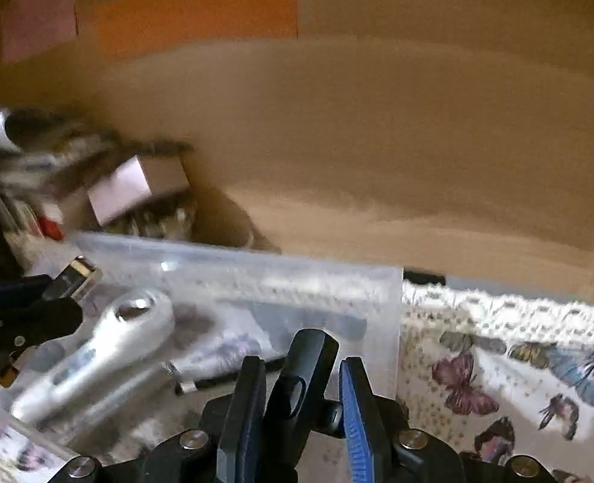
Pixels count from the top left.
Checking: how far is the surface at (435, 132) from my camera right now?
28.7 centimeters
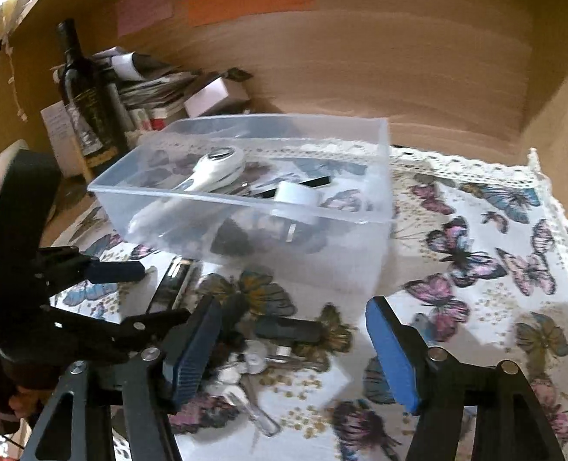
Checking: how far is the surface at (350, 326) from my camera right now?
16.6 centimeters
